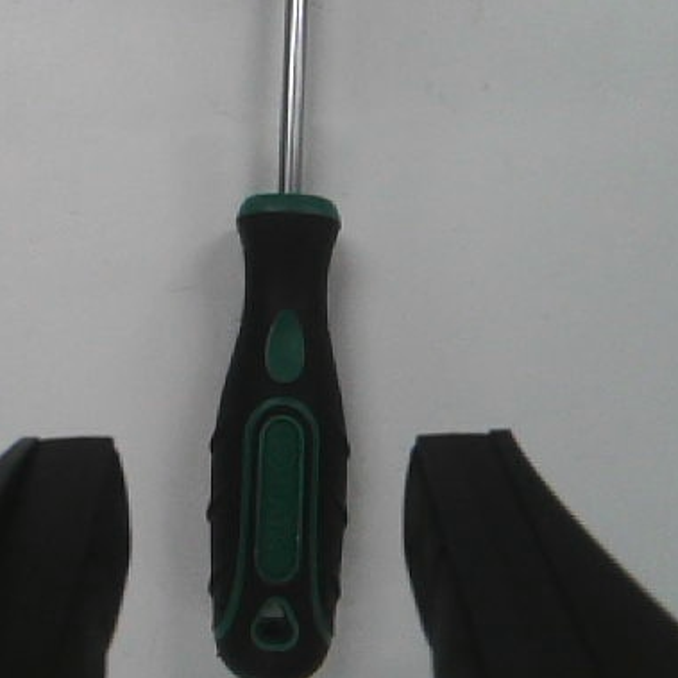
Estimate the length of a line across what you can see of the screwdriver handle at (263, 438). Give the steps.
True size ~ 3.0 cm
Endpoints: (214, 437), (346, 440)
Size in pixels = sqrt((346 - 214)**2 + (440 - 437)**2) = 132 px
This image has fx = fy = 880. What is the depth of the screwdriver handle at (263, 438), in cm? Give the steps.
Distance from the camera = focal length * true size / size in pixels = 880 * 3.0 / 132 = 20.0 cm
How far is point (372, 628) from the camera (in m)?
0.226
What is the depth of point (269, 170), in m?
0.241
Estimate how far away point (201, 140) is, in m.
0.242
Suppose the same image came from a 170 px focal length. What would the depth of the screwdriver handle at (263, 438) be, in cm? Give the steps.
Distance from the camera = focal length * true size / size in pixels = 170 * 3.0 / 132 = 3.9 cm
